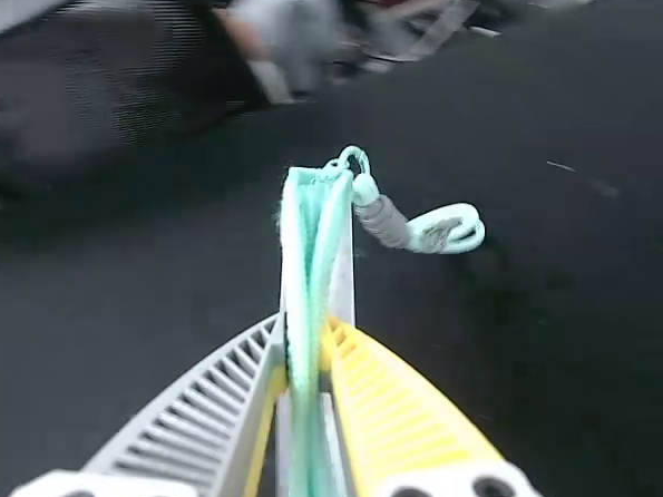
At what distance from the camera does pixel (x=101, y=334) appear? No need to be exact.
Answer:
The range from the camera to pixel (x=101, y=334) is 13 inches.
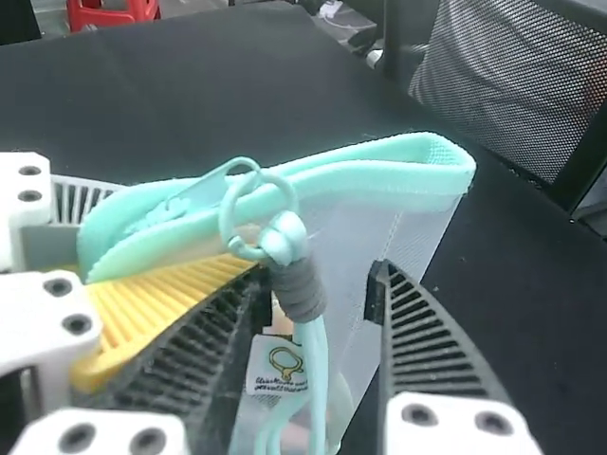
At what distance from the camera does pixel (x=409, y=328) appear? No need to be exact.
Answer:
The range from the camera to pixel (x=409, y=328) is 4 inches.
